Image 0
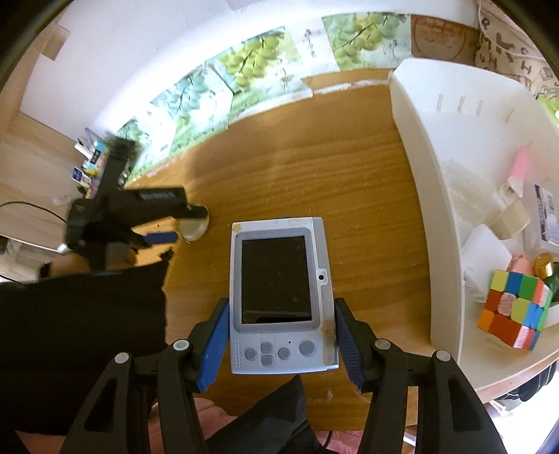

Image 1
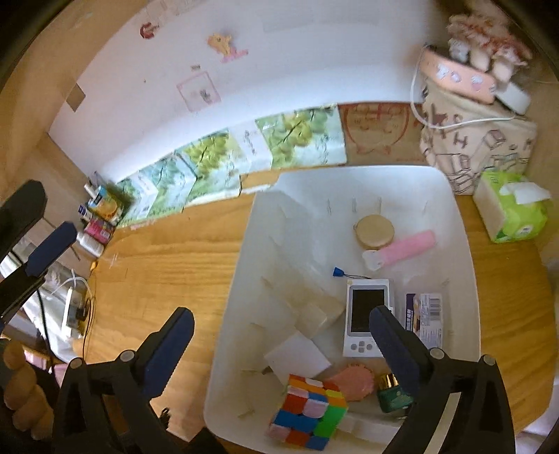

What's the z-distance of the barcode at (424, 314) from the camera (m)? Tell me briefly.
About 0.179 m.

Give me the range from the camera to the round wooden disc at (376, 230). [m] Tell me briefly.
That's 0.270 m.

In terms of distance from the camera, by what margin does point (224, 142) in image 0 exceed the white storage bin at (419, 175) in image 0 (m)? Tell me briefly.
0.147 m behind.

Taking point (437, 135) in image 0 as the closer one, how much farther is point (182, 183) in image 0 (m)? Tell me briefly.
0.137 m.

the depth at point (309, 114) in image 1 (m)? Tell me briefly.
About 0.329 m.

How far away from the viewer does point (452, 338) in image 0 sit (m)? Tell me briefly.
I'd estimate 0.093 m.

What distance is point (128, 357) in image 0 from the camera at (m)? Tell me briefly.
Looks like 0.060 m.

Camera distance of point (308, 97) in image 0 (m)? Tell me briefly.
Approximately 0.268 m.

